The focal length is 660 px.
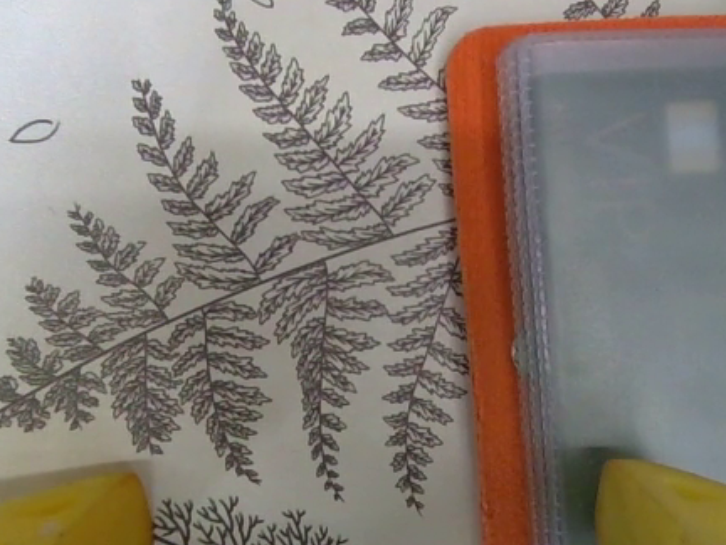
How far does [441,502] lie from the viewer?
10.3 cm

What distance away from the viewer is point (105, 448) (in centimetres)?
9.5

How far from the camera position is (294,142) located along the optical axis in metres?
0.100

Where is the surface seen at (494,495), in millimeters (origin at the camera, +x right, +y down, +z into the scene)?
(20, 34, 101)

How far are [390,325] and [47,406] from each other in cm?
5.2

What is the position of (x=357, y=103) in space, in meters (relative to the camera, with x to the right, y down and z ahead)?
(-0.001, -0.026, 0.102)

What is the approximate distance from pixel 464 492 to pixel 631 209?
0.051 m

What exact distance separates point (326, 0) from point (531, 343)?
0.062 metres

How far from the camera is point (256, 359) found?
0.324 ft

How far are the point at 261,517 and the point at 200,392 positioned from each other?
0.068ft

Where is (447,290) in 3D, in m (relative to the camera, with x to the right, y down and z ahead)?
(0.013, 0.003, 0.104)

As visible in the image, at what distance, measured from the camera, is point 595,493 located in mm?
97

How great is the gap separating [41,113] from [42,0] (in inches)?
0.67

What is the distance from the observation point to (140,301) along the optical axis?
9.6 cm

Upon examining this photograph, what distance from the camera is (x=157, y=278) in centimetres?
9.7

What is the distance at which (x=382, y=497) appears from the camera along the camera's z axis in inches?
3.99

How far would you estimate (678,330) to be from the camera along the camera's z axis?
0.331ft

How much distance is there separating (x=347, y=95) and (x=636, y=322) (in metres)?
0.057
